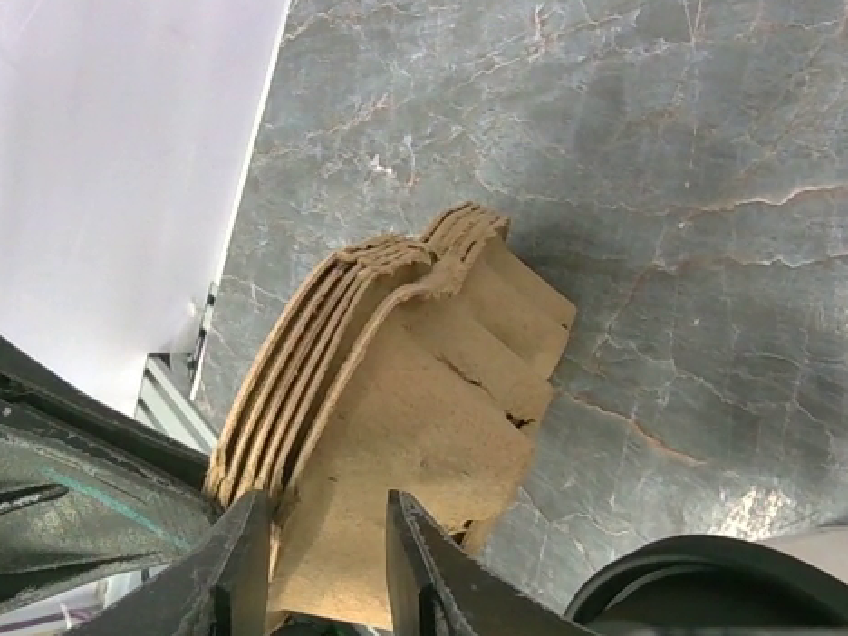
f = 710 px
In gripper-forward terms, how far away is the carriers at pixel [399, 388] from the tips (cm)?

3.0 centimetres

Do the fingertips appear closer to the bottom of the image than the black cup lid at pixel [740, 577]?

No

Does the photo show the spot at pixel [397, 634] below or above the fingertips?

Below

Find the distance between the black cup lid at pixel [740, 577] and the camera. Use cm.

14.4 centimetres

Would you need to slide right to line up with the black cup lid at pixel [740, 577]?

Yes

